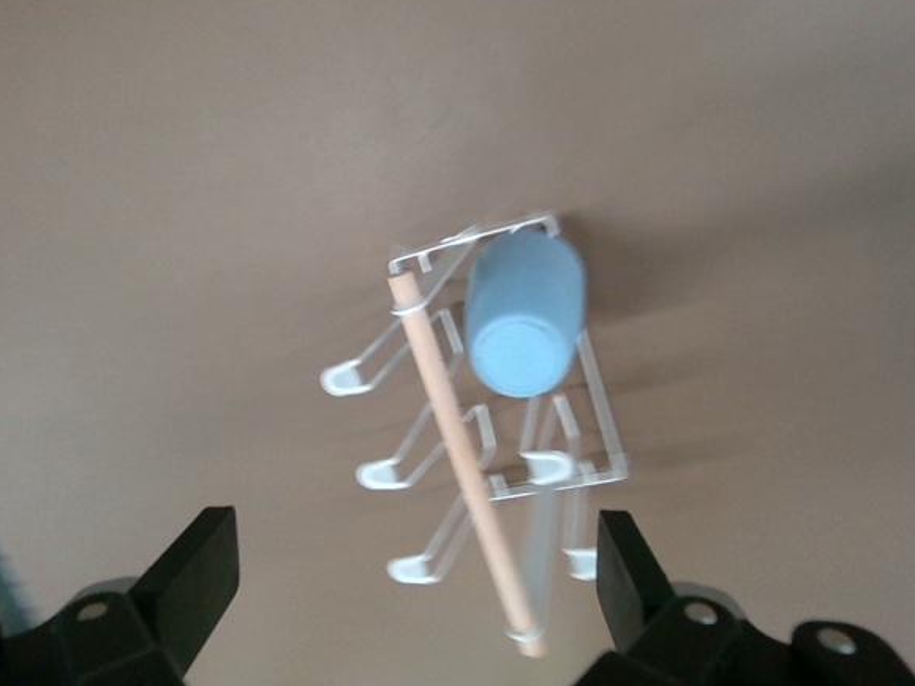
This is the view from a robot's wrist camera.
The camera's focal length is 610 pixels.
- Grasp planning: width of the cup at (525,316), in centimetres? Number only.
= 6.9
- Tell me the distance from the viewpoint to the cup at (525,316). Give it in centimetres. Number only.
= 32.2
